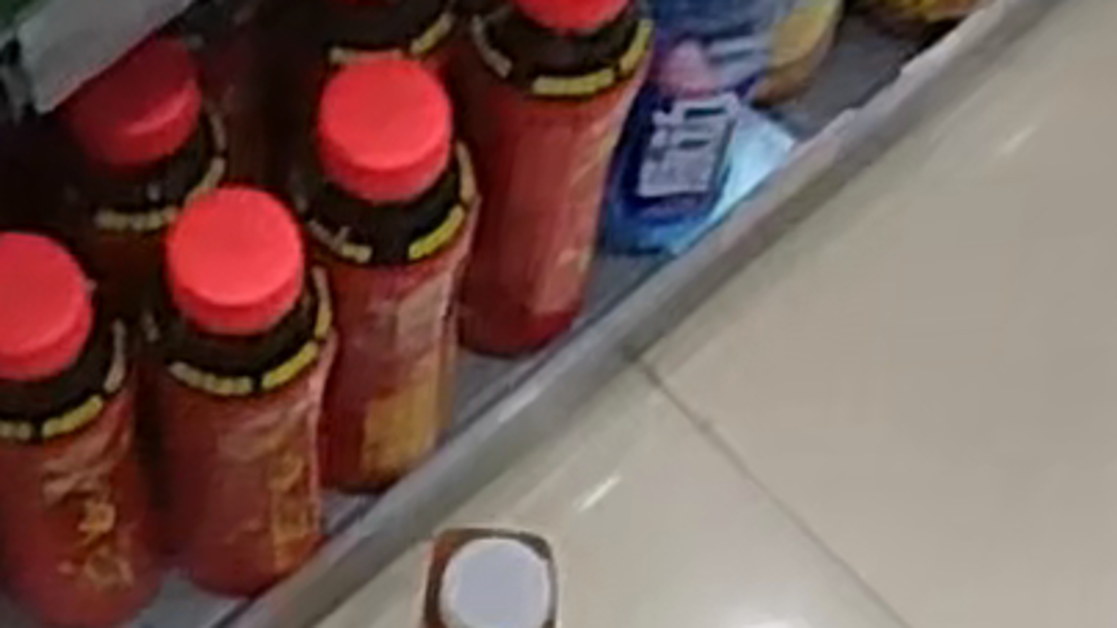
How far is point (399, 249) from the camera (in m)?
0.706
